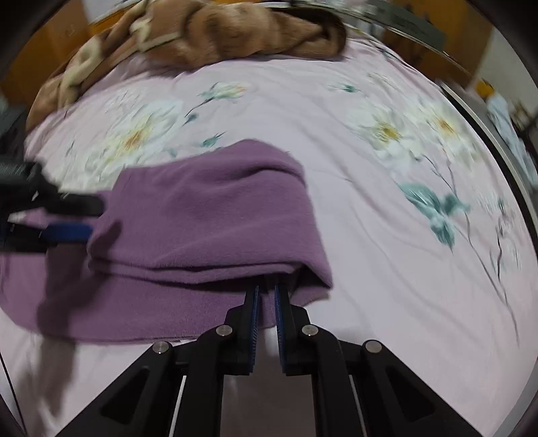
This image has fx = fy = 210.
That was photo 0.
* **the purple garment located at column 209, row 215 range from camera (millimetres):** 142
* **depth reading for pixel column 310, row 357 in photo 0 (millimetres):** 65
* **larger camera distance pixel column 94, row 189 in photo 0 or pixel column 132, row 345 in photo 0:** pixel column 94, row 189 in photo 0
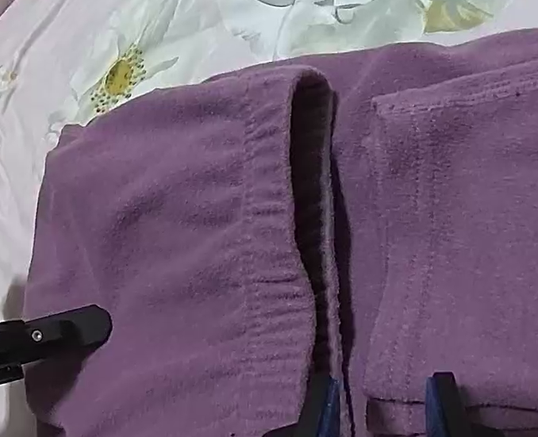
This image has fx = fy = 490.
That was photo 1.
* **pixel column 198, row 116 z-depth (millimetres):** 196
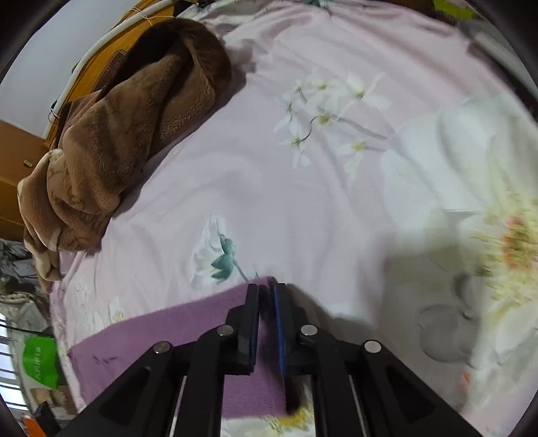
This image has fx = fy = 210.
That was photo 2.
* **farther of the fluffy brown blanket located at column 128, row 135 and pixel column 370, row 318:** fluffy brown blanket located at column 128, row 135
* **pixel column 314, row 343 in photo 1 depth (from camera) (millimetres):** 153
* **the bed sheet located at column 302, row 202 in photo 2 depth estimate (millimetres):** 135
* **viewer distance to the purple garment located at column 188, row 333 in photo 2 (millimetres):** 146
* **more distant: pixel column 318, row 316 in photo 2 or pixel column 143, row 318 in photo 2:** pixel column 143, row 318 in photo 2
